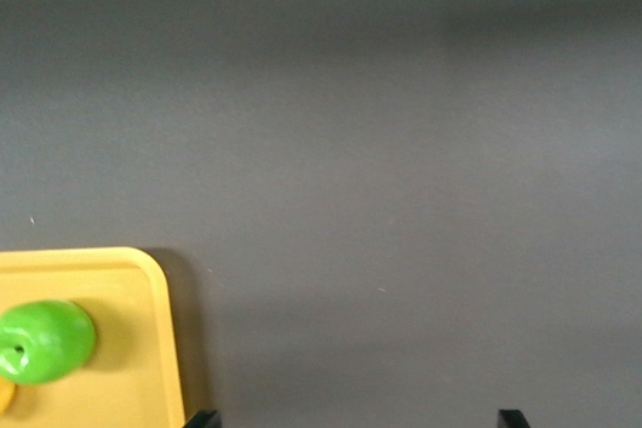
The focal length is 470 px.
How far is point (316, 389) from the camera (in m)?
0.464
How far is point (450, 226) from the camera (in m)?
0.428
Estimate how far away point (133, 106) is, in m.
0.429
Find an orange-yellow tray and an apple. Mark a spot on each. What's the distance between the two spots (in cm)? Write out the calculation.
Orange-yellow tray: at (82, 426), depth ≈ 48.5 cm
Apple: at (43, 338), depth ≈ 40.6 cm
Gap across the image ≈ 10.5 cm
Depth gap = 48.5 - 40.6 = 7.9 cm
Straight-line distance = √(gap across the image² + depth gap²) = √(10.5² + 7.9²) = 13.1 cm
